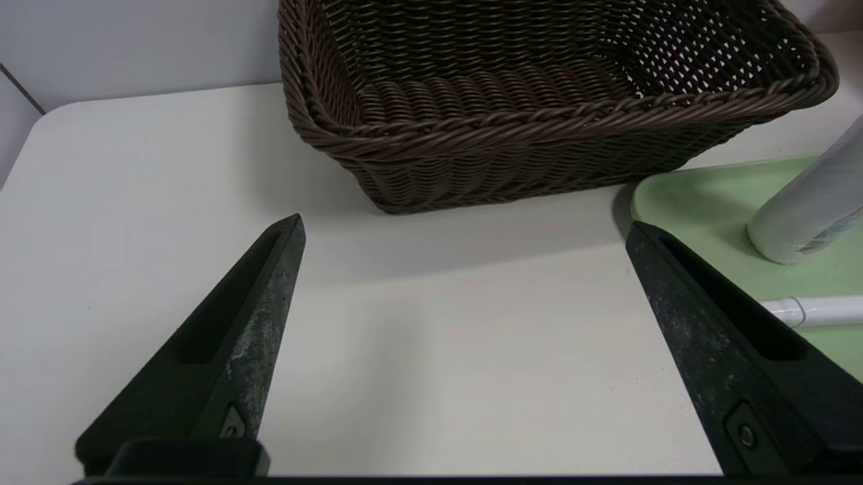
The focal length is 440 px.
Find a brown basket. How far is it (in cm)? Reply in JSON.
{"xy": [481, 102], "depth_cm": 34.4}
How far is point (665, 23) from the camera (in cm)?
32.7
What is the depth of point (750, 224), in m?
0.278
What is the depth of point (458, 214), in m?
0.298
